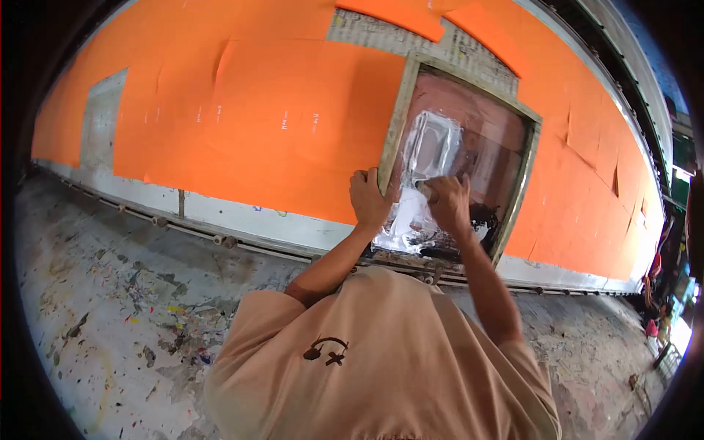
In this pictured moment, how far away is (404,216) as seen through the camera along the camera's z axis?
0.60 m

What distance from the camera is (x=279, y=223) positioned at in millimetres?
587

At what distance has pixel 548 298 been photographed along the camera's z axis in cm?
151.5

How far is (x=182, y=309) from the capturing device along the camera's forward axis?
70.3 centimetres

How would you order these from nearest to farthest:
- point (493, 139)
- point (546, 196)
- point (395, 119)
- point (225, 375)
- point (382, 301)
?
point (225, 375) < point (382, 301) < point (395, 119) < point (493, 139) < point (546, 196)

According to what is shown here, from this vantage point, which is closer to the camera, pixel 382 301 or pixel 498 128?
pixel 382 301

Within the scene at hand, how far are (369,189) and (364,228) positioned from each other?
0.290ft

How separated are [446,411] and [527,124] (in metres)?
0.73

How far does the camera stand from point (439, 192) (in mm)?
469

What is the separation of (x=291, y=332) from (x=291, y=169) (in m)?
0.44

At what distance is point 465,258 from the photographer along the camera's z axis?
43.0cm

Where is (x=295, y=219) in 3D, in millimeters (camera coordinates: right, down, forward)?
(-173, -18, 595)

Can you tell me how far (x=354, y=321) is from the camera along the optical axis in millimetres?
269

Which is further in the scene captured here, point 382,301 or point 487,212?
point 487,212

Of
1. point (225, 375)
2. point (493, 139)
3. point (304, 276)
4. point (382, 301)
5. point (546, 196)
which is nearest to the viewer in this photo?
point (225, 375)

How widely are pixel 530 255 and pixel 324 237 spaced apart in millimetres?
756

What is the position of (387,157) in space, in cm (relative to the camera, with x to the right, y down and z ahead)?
(6.5, -16.1, 50.8)

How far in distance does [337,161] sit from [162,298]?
3.264 feet

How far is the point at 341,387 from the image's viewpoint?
0.17 metres

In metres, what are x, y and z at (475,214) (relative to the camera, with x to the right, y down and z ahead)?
(0.345, -0.034, 0.611)

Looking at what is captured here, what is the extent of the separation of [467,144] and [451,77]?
0.19 meters

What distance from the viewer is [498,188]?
0.59m

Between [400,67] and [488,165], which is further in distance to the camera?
[488,165]
